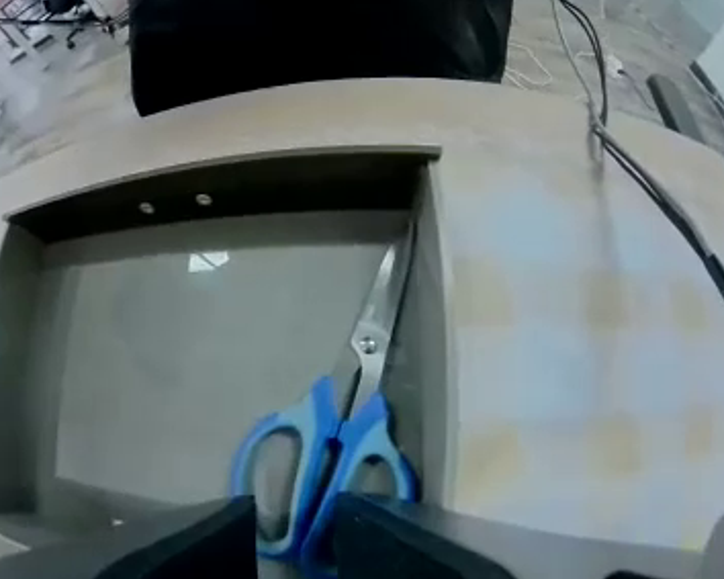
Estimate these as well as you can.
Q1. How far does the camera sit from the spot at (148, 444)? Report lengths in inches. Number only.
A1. 4.1

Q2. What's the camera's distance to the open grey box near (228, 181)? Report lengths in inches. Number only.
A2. 4.7

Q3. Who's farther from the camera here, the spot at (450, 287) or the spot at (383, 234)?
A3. spot at (383, 234)

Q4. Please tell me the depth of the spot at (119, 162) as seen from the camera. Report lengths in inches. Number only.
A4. 6.2

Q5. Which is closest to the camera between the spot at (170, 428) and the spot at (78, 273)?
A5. spot at (170, 428)

